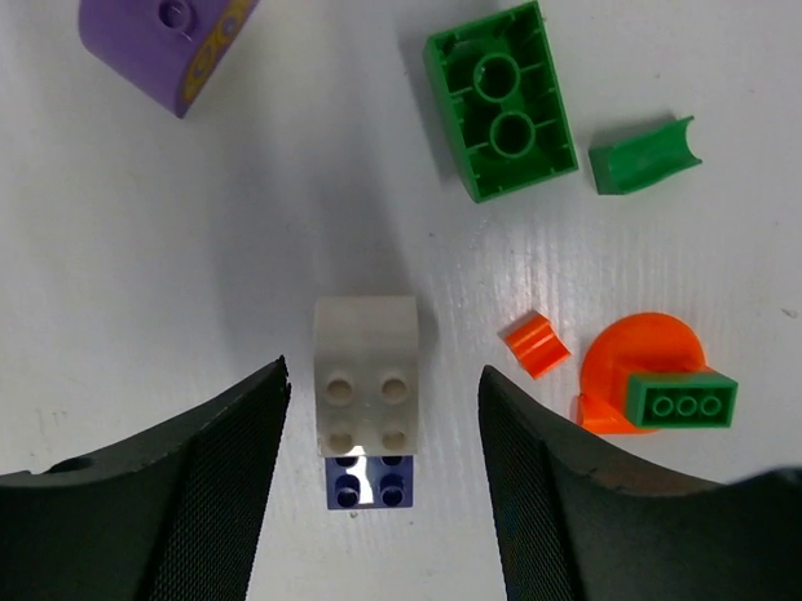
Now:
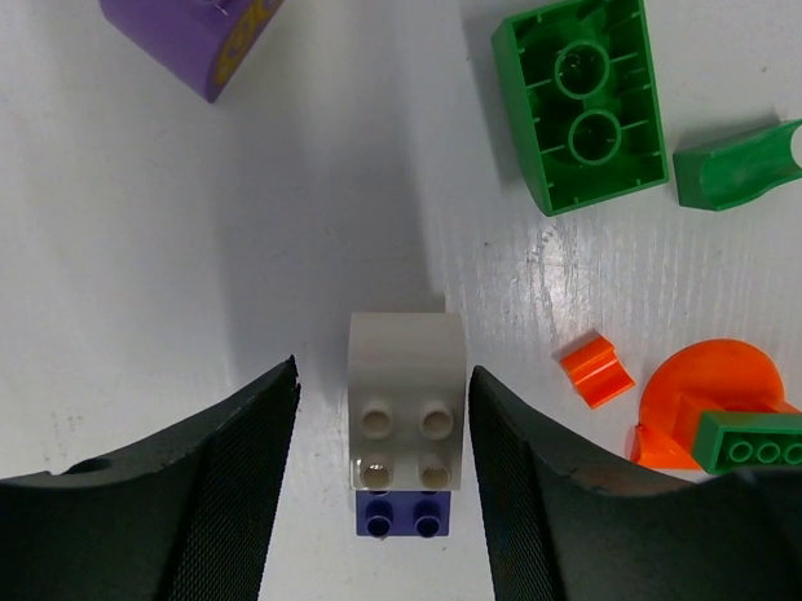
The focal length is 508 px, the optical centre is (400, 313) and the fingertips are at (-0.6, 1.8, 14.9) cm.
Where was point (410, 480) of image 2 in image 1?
[372, 444]
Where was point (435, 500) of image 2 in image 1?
[399, 473]
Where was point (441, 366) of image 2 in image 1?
[396, 340]
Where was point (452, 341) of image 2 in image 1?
[404, 319]
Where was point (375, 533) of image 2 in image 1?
[345, 505]
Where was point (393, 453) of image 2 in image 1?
[356, 419]
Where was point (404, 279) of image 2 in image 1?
[361, 268]
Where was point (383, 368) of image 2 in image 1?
[343, 342]
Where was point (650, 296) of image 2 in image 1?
[579, 276]
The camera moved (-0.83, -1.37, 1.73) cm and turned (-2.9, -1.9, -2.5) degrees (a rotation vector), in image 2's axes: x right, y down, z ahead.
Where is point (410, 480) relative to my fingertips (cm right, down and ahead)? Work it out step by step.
Match in image 1: (372, 444)
Lens distortion: small
Without the rotation = (372, 444) rotated by (2.9, 1.9, 2.5) degrees = (384, 416)
Disparity in y = 416 − 480 = -64 px
Pixels from centre = 416 − 313 = 103 px
Depth = (focal length × move down − pixels from centre × move ahead) ÷ disparity = (508 × (-1.37) − 103 × 1.73) ÷ (-64) = (-695.96 − 178.19) ÷ (-64) = -874.15 ÷ (-64) = 13.7 cm
Right of the camera = (x − centre x) × depth ÷ focal length = (410 − 400) × 13.7 ÷ 508 = 0.3 cm
Down from the camera = (y − centre y) × depth ÷ focal length = (480 − 313) × 13.7 ÷ 508 = 4.5 cm
From the fingertips = (right, down, depth) − fingertips = (0.3, 4.5, 13.7) − (-0.6, 1.8, 14.9) = (0.9, 2.7, -1.2) cm
Is that point where the fingertips would close? maybe
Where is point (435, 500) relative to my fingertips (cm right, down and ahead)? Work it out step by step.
Match in image 1: (399, 473)
Lens distortion: small
Without the rotation = (399, 473) rotated by (2.9, 1.9, 2.5) degrees = (409, 445)
Disparity in y = 445 − 500 = -55 px
Pixels from centre = 445 − 313 = 132 px
Depth = (focal length × move down − pixels from centre × move ahead) ÷ disparity = (508 × (-1.37) − 132 × 1.73) ÷ (-55) = (-695.96 − 228.36) ÷ (-55) = -924.32 ÷ (-55) = 16.8 cm
Right of the camera = (x − centre x) × depth ÷ focal length = (435 − 400) × 16.8 ÷ 508 = 1.2 cm
Down from the camera = (y − centre y) × depth ÷ focal length = (500 − 313) × 16.8 ÷ 508 = 6.2 cm
From the fingertips = (right, down, depth) − fingertips = (1.2, 6.2, 16.8) − (-0.6, 1.8, 14.9) = (1.8, 4.4, 1.9) cm
Is that point where the fingertips would close? no
